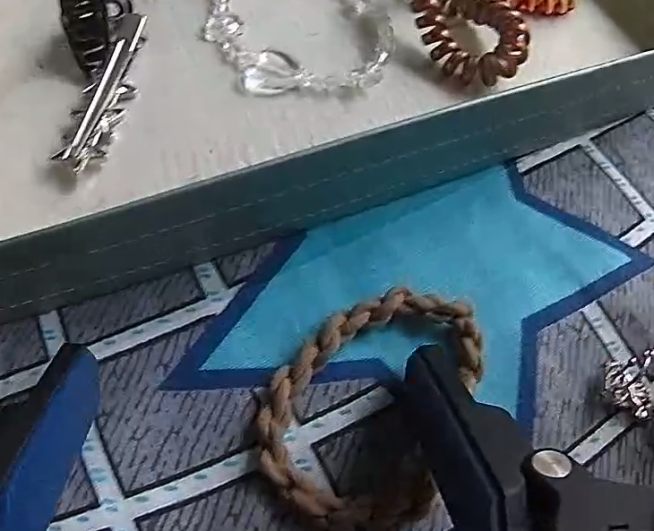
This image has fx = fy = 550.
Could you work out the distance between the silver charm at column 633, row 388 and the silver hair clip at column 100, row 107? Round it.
approx. 17cm
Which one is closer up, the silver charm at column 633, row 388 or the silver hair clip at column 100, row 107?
the silver charm
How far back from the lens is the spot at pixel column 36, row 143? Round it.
approx. 16cm
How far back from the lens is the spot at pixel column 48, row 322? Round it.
approx. 13cm
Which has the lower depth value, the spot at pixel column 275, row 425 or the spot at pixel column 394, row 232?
the spot at pixel column 275, row 425
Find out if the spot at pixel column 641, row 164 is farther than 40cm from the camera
no
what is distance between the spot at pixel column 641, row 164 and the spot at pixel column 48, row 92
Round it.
approx. 21cm
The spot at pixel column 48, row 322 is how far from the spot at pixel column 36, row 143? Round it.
approx. 6cm
